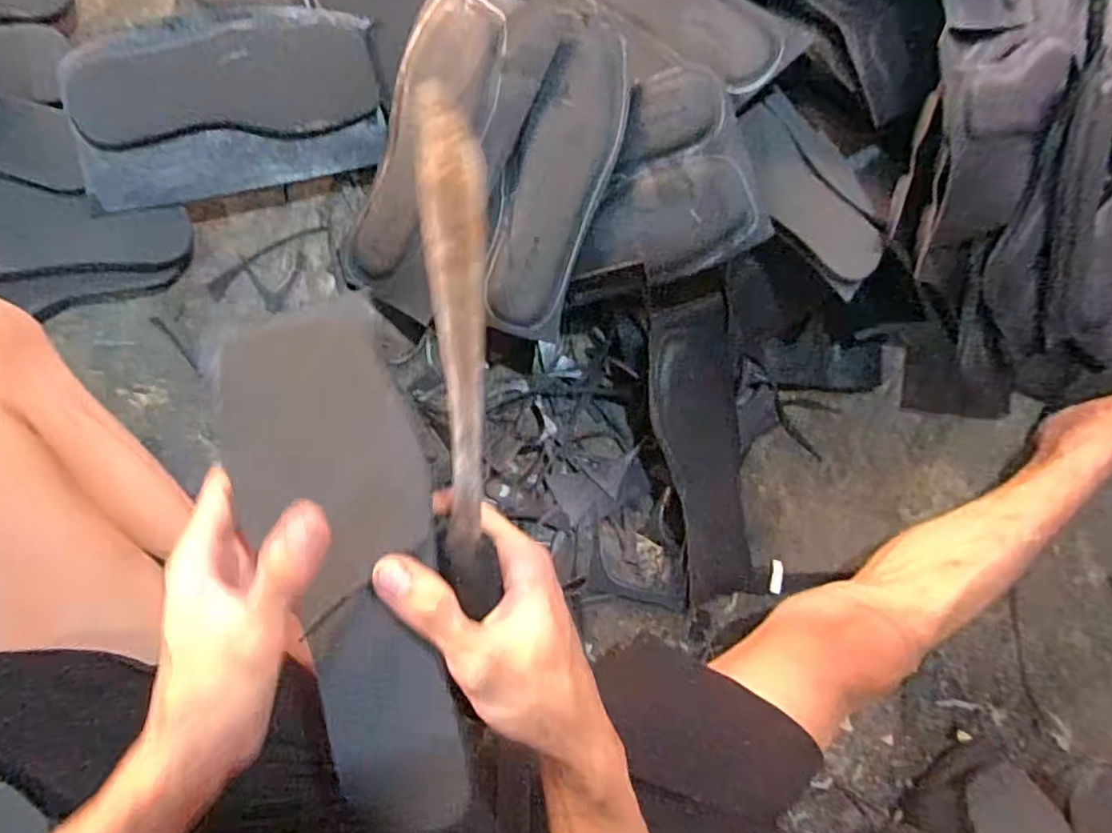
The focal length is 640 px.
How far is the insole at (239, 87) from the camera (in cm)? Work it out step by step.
Opposite edges: (59, 89), (375, 67)
Actual size: about 27.9 cm
Apparent size = sqrt((375 - 59)^2 + (89 - 67)^2) = 317 px
Distance from the camera = focal length * actual size / apparent size = 640 * 27.9 / 317 = 56.3 cm
